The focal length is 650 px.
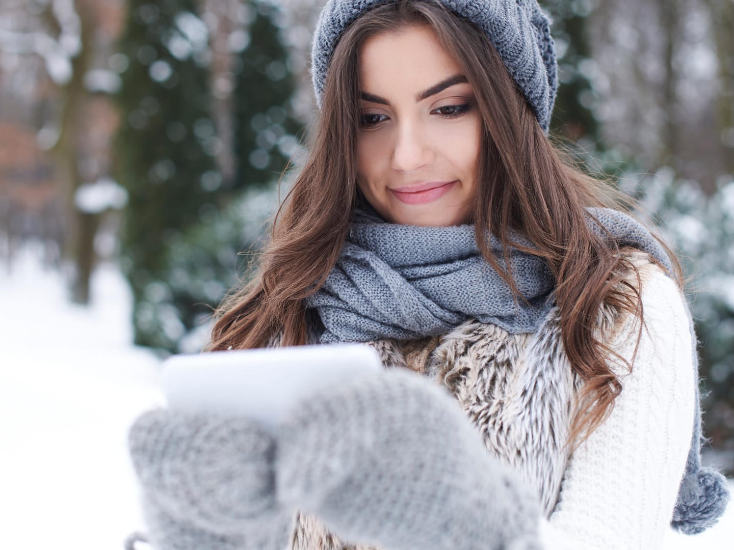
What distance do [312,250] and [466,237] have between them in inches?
16.4

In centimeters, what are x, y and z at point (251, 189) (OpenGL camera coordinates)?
(-147, 109, -821)

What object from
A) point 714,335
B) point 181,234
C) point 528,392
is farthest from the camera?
point 181,234

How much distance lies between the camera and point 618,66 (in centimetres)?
1393

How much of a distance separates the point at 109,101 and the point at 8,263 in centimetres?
878

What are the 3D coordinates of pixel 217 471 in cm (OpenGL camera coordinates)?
(-20, -26, -87)

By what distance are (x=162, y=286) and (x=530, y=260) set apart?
15.2 feet

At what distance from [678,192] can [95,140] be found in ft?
55.0

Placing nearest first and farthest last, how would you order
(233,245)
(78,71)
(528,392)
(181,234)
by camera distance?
1. (528,392)
2. (233,245)
3. (181,234)
4. (78,71)

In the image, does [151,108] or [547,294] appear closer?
[547,294]

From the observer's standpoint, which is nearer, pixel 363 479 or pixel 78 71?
pixel 363 479

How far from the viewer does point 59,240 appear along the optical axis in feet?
63.8

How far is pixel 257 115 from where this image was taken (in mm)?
9109

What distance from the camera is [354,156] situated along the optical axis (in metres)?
1.66

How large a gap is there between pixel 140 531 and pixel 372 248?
0.87m

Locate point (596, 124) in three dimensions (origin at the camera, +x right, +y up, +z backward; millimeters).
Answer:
(2208, 1452, -6295)

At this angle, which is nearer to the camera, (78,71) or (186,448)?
(186,448)

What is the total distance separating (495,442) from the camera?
1.40 m

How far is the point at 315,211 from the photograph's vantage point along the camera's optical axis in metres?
1.74

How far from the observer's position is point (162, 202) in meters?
7.60

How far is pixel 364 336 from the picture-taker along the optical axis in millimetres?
1618

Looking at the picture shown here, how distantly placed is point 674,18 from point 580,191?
34.3 ft

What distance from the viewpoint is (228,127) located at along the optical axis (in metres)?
9.19
